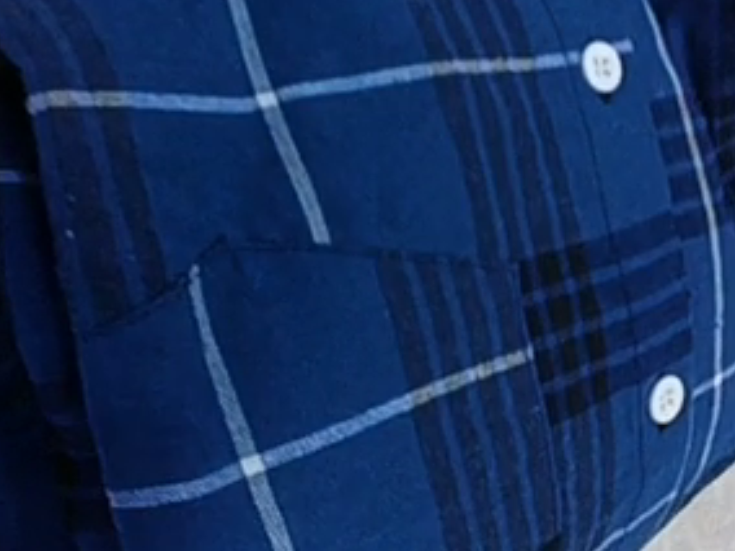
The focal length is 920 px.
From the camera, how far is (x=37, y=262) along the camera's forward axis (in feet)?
0.521

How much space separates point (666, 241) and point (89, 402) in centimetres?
14.9

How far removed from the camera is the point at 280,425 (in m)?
0.159

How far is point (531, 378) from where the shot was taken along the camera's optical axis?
0.648ft

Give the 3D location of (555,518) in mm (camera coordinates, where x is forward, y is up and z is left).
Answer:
(199, -55, -42)

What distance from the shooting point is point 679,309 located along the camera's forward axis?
0.226m

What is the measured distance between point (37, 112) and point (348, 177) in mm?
62

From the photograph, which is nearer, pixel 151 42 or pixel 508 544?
pixel 151 42

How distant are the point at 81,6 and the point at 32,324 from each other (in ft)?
0.190

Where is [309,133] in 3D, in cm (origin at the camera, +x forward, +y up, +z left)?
(17.5, 2.7, 1.1)

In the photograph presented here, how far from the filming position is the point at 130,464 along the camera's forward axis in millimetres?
145

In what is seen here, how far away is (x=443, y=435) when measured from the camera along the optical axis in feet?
0.593

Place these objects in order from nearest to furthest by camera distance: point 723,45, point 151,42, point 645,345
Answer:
point 151,42 < point 645,345 < point 723,45

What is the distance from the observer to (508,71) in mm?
202

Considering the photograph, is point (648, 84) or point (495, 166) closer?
point (495, 166)

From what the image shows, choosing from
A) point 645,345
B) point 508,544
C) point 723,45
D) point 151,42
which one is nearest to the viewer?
point 151,42

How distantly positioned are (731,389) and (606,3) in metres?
0.114

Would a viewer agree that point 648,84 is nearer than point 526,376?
No

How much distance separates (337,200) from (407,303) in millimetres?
25

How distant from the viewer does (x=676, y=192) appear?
22.9 cm

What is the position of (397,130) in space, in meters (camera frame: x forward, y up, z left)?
(0.185, 0.029, -0.006)

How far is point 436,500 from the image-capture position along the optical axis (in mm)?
178

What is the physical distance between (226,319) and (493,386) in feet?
0.206
